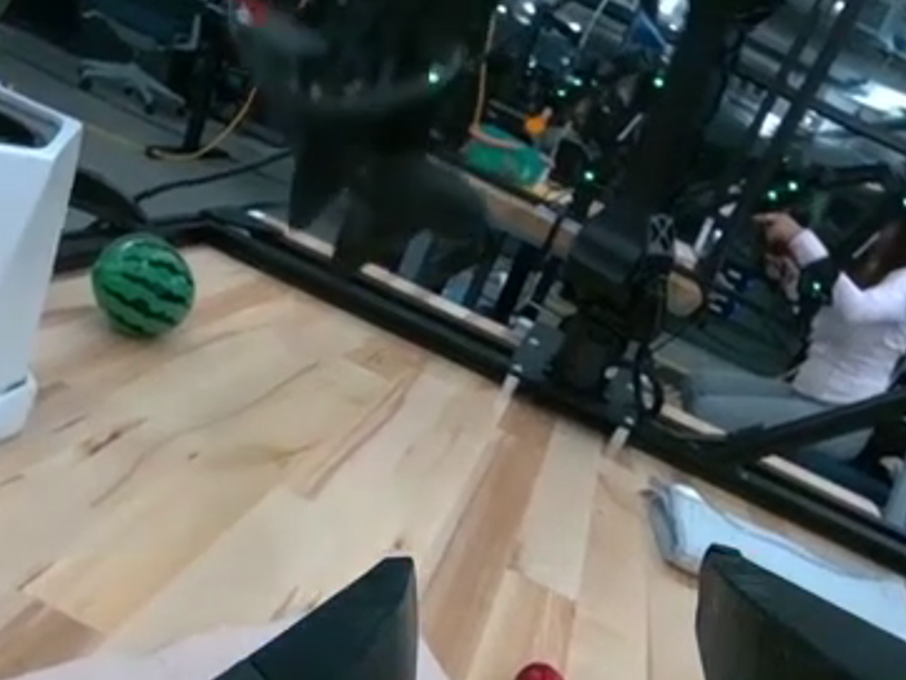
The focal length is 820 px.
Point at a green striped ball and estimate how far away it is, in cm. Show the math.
Position in the image: (144, 284)
Edges: (116, 244), (171, 328)
Apparent span = √((171 - 116)² + (328 - 244)²) = 100 px
True span ≈ 6.1 cm
Depth = focal length · true span / apparent span = 820 · 6.1 / 100 = 50.0 cm
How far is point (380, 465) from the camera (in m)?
0.507
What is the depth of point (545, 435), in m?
0.669
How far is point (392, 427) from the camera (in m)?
0.562
